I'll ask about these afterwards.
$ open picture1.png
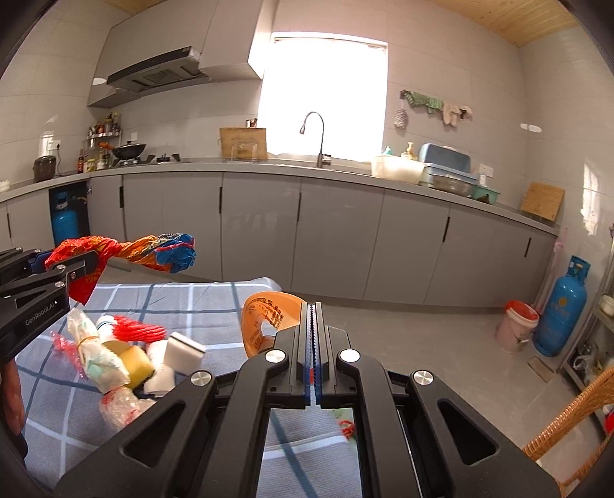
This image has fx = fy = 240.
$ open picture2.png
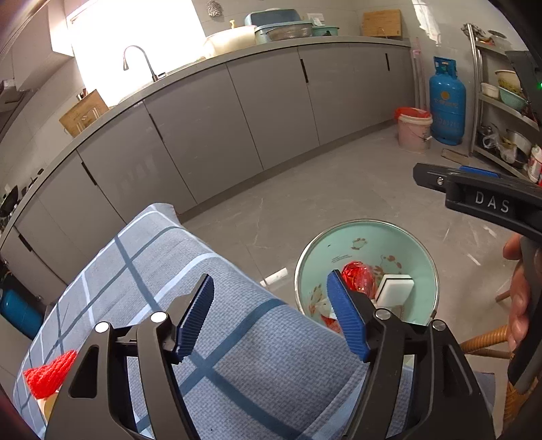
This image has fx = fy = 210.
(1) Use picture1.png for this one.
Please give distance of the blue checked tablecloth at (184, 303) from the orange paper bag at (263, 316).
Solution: 41.5 cm
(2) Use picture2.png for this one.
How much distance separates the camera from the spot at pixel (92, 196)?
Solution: 81.7 cm
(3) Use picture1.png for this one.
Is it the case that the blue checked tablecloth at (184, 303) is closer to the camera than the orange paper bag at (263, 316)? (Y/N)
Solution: N
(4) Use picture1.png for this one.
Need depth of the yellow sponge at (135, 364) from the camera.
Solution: 23.7 cm
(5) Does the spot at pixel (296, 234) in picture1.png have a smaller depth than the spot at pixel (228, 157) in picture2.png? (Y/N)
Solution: N
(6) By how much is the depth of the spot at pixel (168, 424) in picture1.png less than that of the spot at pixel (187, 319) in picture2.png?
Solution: 2.8 cm
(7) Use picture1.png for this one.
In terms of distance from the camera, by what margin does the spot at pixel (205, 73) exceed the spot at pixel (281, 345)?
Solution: 114.1 cm
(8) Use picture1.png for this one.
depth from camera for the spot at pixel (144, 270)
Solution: 142.9 cm
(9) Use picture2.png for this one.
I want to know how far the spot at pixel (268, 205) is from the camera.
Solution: 109.1 cm
